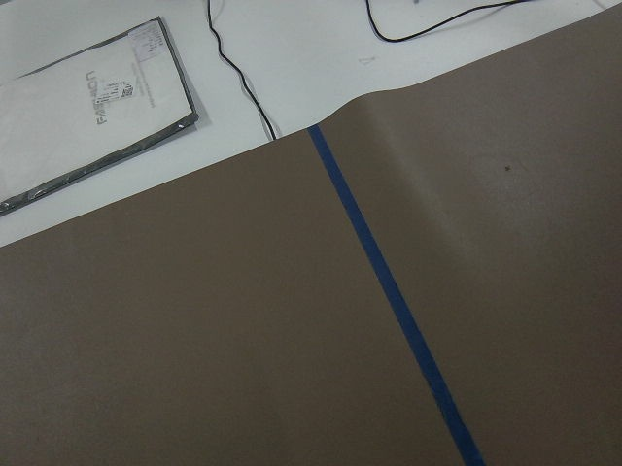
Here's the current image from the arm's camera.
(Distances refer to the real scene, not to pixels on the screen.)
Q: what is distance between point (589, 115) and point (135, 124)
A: 0.518 metres
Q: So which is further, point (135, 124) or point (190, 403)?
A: point (135, 124)
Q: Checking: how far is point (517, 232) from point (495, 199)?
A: 0.031 metres
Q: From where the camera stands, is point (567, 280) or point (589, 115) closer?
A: point (567, 280)
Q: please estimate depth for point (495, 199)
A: 0.334 metres
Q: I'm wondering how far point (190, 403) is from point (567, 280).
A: 0.261 metres
